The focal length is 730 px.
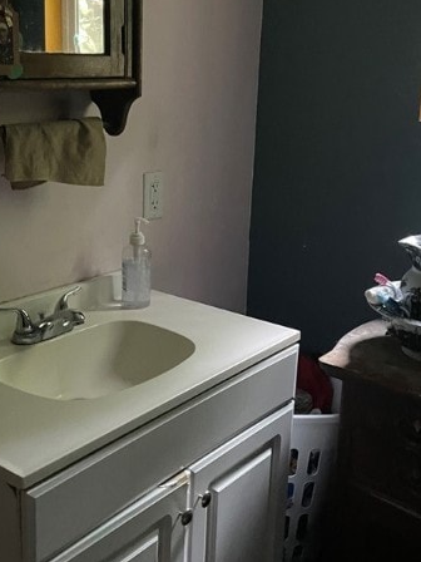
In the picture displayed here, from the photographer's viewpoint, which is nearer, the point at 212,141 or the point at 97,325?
the point at 97,325

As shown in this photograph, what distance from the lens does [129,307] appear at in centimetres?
172

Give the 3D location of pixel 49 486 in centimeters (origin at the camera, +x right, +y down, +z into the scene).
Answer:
(-23, 30, 106)

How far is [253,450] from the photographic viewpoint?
1.57m

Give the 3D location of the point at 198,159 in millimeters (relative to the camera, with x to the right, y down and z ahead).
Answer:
(-33, -331, 2002)

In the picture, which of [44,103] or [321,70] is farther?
[321,70]

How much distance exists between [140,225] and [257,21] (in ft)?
2.38

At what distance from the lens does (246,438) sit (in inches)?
59.9

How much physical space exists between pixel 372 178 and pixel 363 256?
217 millimetres

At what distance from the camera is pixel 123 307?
67.8 inches

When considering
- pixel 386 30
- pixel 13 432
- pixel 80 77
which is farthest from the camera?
pixel 386 30

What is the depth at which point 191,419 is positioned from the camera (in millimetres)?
1340

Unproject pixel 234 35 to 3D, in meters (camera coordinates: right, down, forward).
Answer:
(0.07, -0.68, 2.04)

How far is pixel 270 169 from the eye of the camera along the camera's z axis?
2.20m

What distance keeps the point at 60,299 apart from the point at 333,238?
0.87m

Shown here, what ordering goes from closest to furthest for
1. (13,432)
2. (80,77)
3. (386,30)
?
(13,432) → (80,77) → (386,30)

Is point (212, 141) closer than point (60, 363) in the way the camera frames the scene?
No

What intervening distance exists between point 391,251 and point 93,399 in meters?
1.06

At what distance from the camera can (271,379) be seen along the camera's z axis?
1566 millimetres

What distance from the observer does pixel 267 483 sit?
1.66 meters

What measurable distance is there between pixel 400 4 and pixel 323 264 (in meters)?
0.72

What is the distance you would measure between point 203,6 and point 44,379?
1.05 m

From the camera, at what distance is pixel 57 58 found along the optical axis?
4.48 feet
